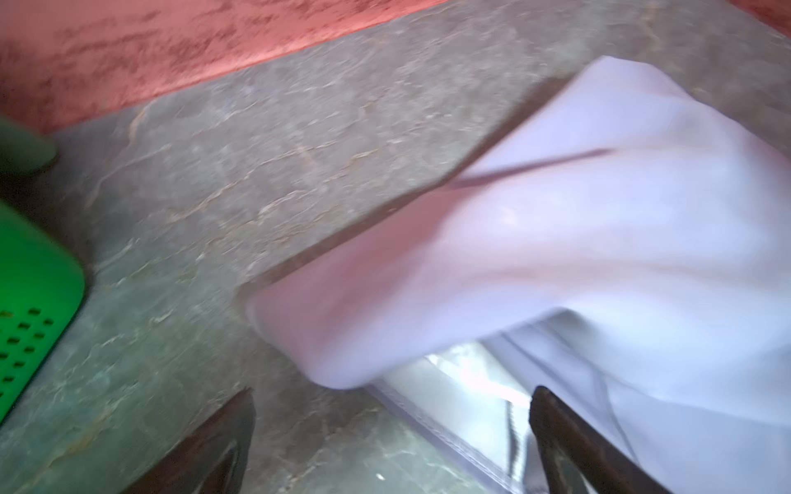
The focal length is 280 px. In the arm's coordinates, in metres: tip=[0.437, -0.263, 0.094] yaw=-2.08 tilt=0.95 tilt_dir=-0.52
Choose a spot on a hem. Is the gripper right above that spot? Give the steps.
Hem: at (428, 424)
Where the gripper would land: (390, 400)
Gap right in the picture ≈ 0.021 m
Gap up in the picture ≈ -0.011 m
Picture right, in the arm's axes = (cos(yaw), sin(yaw)) = (cos(-2.08), sin(-2.08)) = (-0.487, -0.873)
Picture up, in the arm's axes = (-sin(yaw), cos(yaw)) = (0.873, -0.487)
Move = gap right * picture right + gap up * picture up = 0.021 * (-0.487, -0.873) + (-0.011) * (0.873, -0.487) = (-0.020, -0.013) m
Goal = tip + move = (0.437, -0.263) + (-0.020, -0.013) = (0.417, -0.276) m
Length of the move = sqrt((-0.020)^2 + (-0.013)^2) = 0.024 m
Lined up (within 0.02 m)? 0.024 >= 0.02, so no
